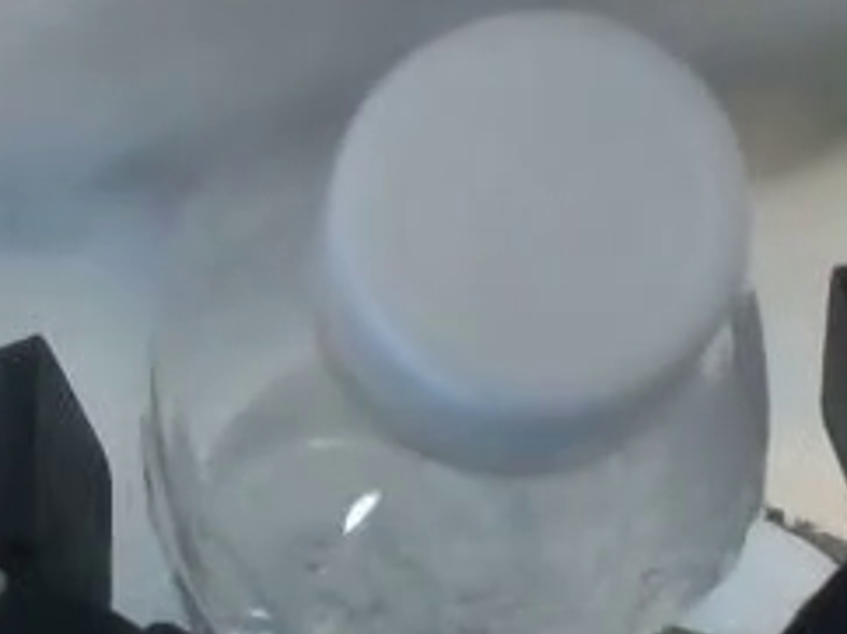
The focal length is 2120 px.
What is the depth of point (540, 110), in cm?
15.8
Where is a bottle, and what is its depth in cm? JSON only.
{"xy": [386, 327], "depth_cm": 16.2}
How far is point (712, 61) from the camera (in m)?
0.214
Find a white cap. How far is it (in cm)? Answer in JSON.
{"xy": [533, 239], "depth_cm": 15.7}
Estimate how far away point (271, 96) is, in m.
0.211
